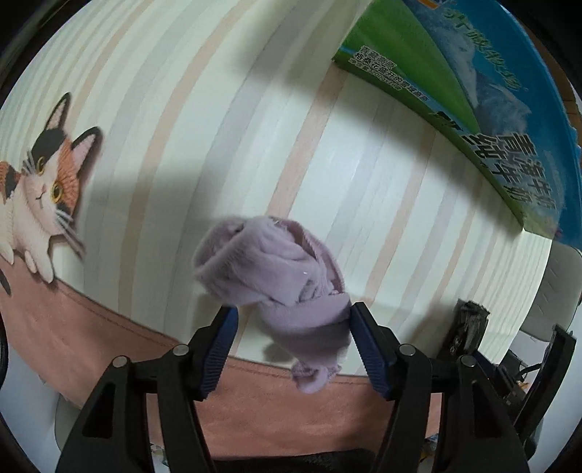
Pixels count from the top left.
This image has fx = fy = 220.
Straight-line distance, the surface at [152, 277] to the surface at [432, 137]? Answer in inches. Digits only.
8.1
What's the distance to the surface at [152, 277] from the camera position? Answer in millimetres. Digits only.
112
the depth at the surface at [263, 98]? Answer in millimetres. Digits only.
97
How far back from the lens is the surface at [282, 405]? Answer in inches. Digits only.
5.6
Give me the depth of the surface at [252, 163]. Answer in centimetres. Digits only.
10.4
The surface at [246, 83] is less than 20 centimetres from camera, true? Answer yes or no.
yes
